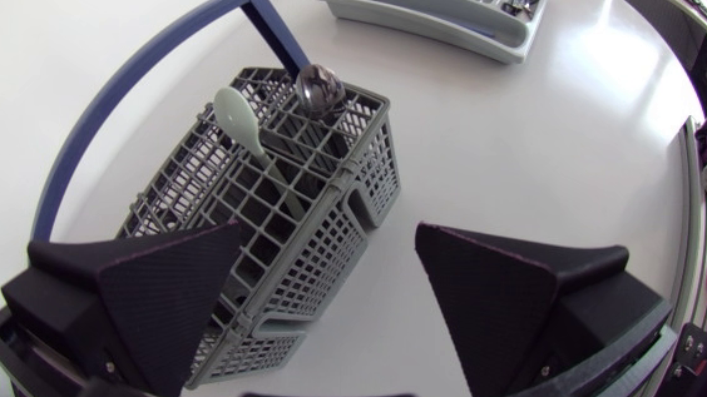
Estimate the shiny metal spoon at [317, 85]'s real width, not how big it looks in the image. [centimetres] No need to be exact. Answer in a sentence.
To grasp the shiny metal spoon at [317, 85], the gripper must open about 3 cm.
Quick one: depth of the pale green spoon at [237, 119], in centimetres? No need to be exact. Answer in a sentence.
The pale green spoon at [237, 119] appears at a camera distance of 15 cm.
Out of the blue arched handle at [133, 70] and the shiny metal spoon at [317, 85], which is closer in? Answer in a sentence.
In the depth comparison of the blue arched handle at [133, 70] and the shiny metal spoon at [317, 85], the closer one is the blue arched handle.
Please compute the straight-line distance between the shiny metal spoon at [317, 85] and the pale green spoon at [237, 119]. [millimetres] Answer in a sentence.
The estimated distance from the pale green spoon at [237, 119] to the shiny metal spoon at [317, 85] is 51 mm.
